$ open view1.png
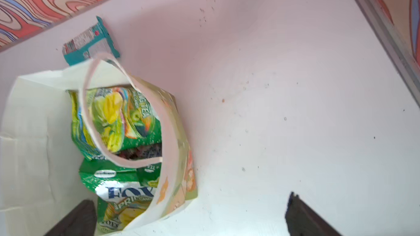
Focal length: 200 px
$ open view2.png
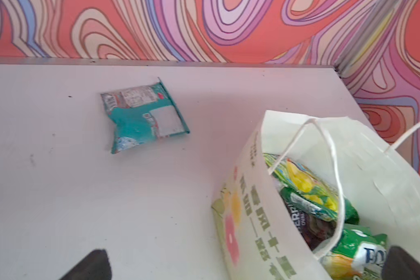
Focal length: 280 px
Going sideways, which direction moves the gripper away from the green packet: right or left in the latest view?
Left
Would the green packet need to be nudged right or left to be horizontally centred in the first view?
Right
